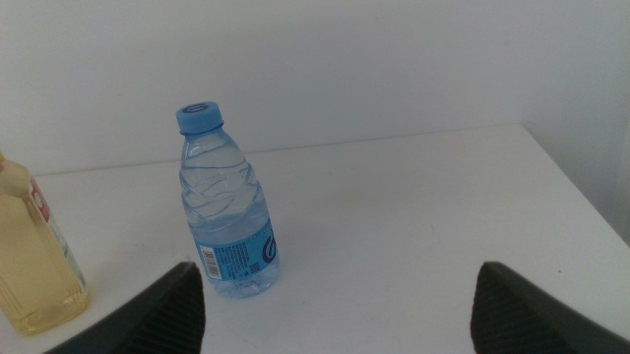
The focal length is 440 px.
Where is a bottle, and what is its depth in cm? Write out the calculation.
Pixel: (223, 202)
Edge pixels: (196, 104), (250, 295)
Size in the image = √((250 - 196)² + (295 - 104)²) = 198 px
Actual size ≈ 16.6 cm
Depth = focal length · actual size / size in the image = 440 · 16.6 / 198 = 36.9 cm
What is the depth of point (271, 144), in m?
0.659
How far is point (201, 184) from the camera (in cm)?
33.7
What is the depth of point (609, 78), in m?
0.578
